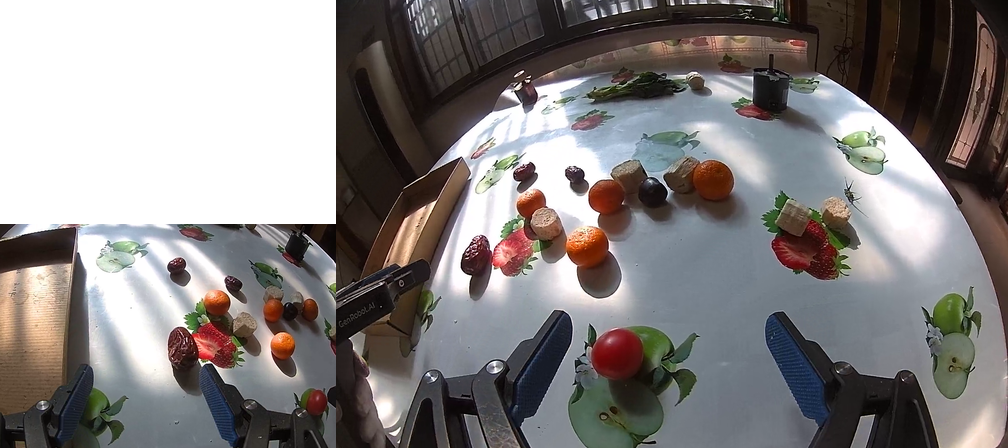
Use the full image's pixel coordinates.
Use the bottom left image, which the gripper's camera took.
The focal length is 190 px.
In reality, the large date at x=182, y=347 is 2.9cm wide.
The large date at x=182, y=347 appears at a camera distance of 16.7cm.
